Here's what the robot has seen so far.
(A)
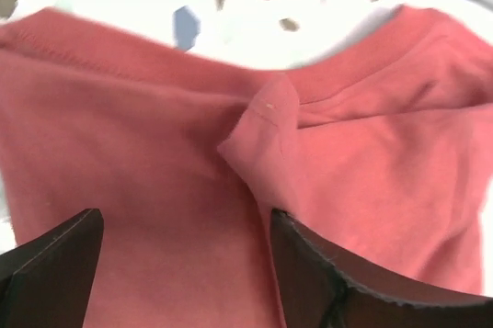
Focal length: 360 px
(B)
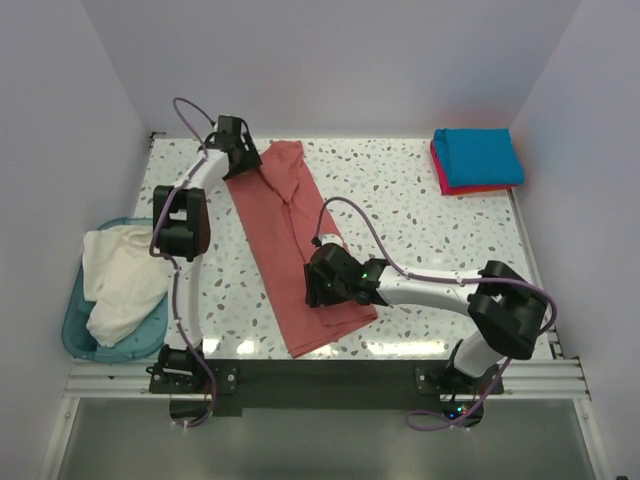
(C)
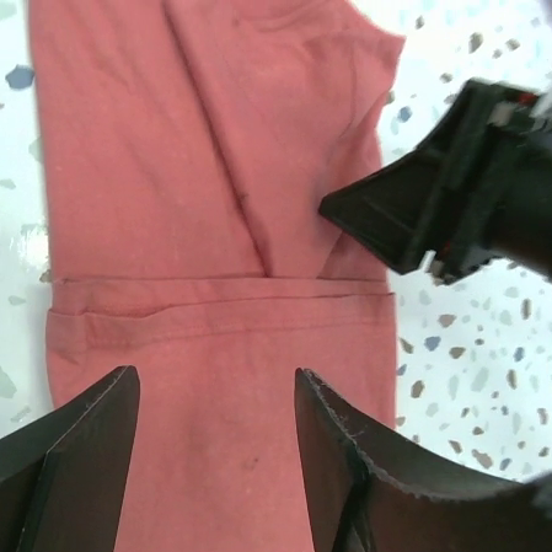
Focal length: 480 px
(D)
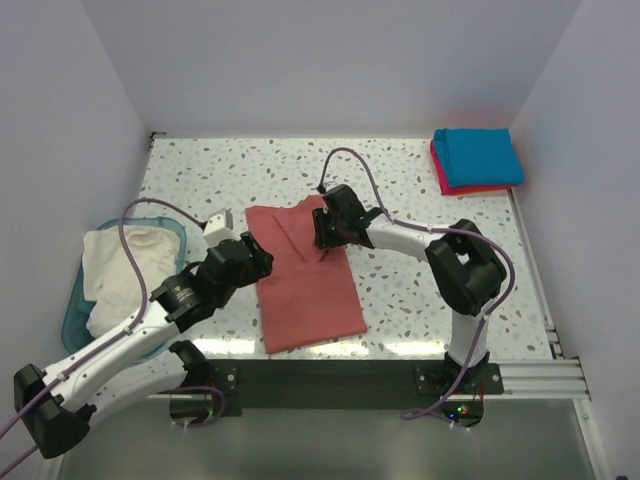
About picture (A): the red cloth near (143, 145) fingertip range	35 millimeters
